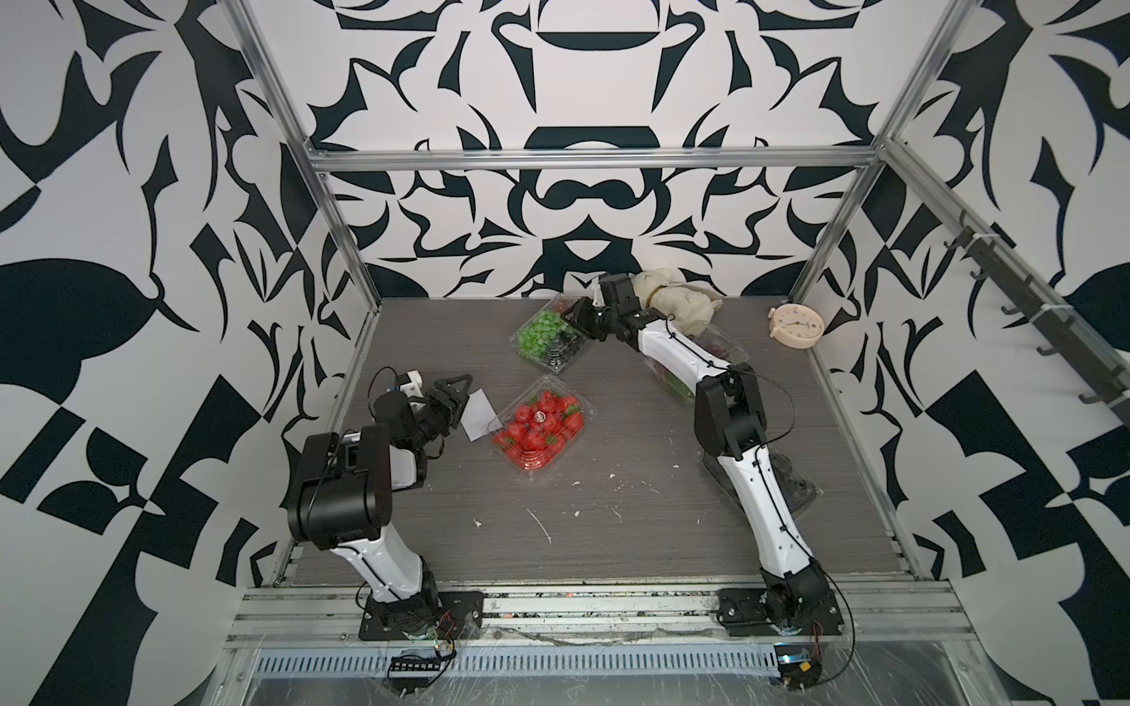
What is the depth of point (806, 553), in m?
0.664
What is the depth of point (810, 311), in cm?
116.5
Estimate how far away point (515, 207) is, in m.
1.059
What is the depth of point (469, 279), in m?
1.217
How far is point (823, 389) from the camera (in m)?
1.085
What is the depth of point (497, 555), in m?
0.822
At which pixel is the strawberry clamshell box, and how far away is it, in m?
(549, 421), 0.907 m
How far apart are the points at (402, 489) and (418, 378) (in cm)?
25.1
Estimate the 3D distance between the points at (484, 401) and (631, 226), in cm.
55.3
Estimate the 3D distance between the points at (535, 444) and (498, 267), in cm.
51.9
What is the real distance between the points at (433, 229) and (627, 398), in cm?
62.3
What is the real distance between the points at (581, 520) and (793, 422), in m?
0.438
